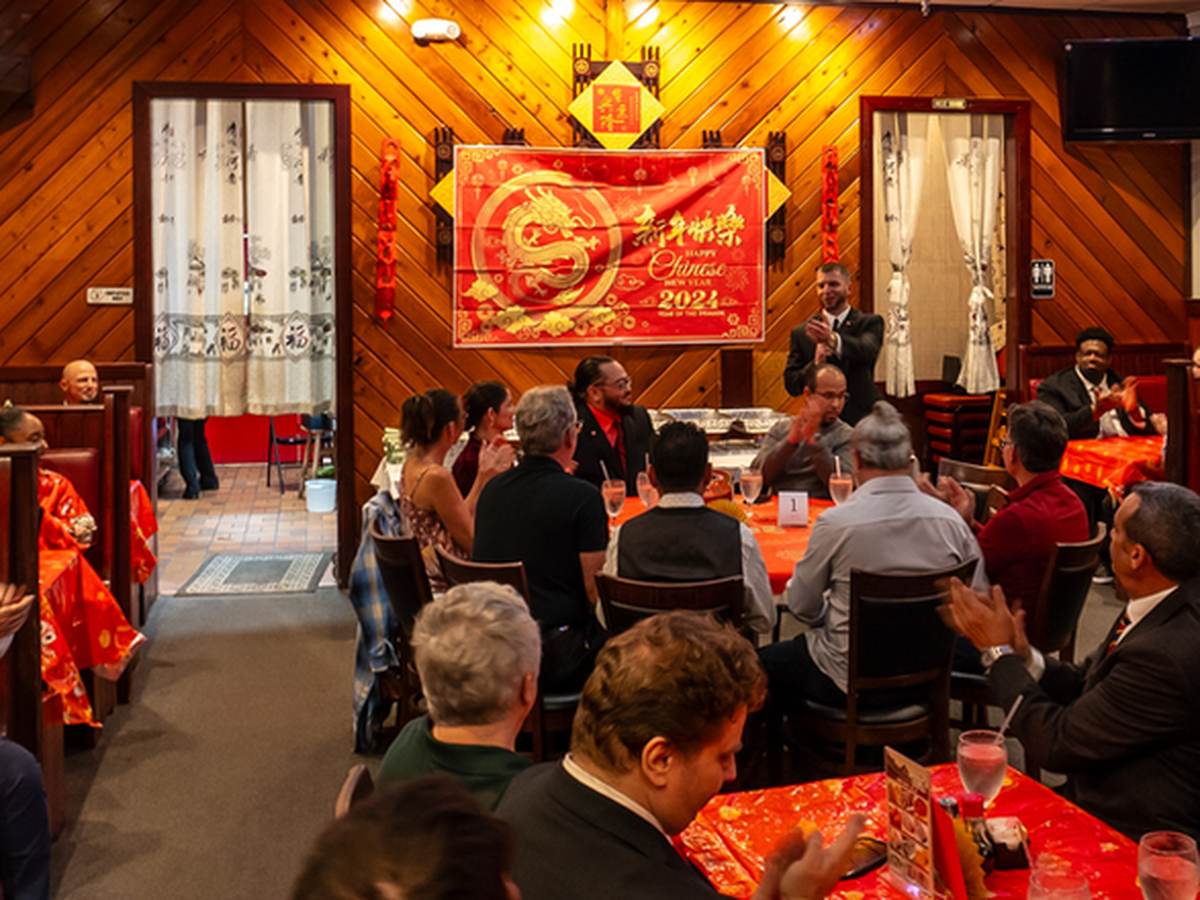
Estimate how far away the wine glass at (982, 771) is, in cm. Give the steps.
Edge pixels: (986, 729), (986, 803)
True size ≈ 12.6 cm
Size in pixels = 803 − 729 = 74 px
Focal length ≈ 1280 px
Depth = focal length × true size / size in pixels = 1280 × 12.6 / 74 = 217.9 cm
